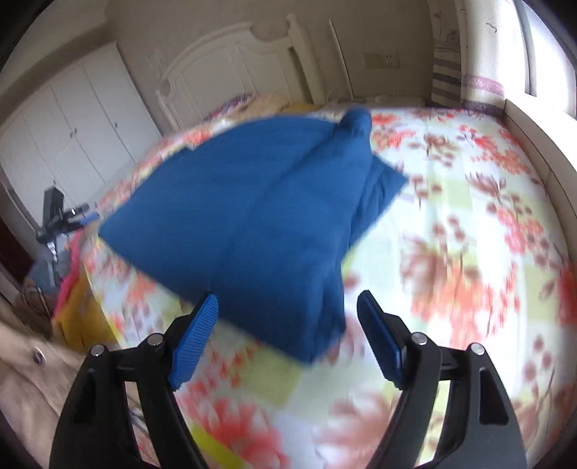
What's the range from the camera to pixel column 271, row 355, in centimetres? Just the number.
15.9

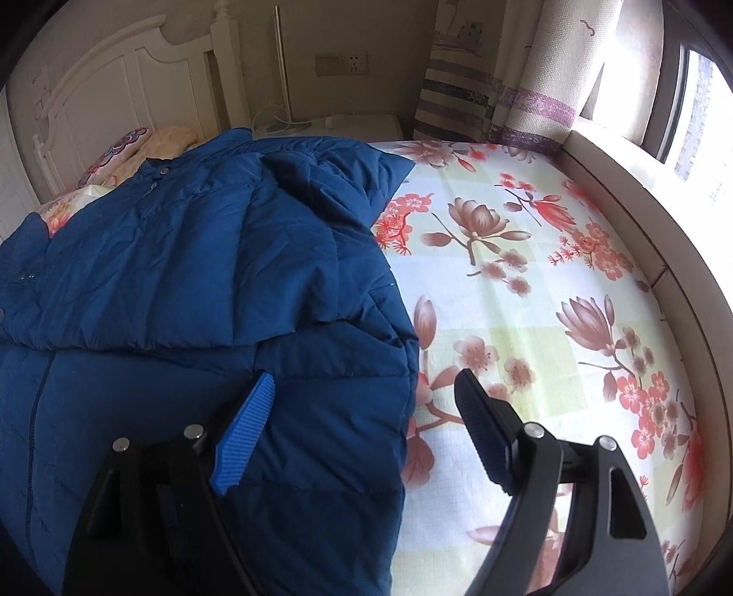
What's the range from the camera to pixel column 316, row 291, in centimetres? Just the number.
11.6

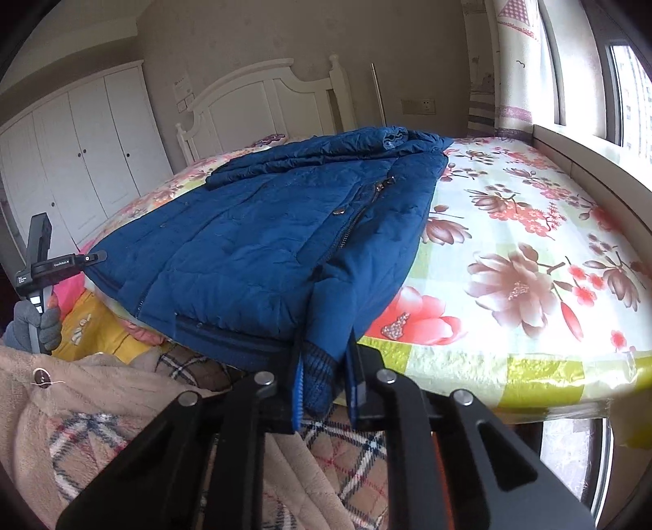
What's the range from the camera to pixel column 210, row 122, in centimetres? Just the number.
153.0

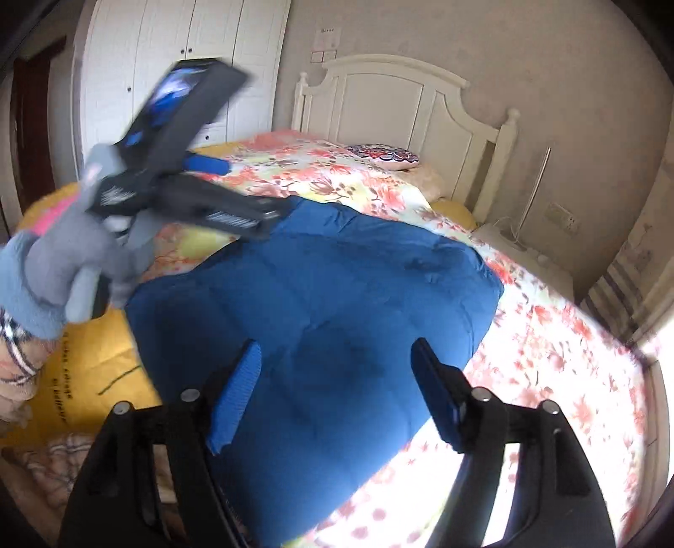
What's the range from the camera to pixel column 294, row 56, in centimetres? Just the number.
155.9

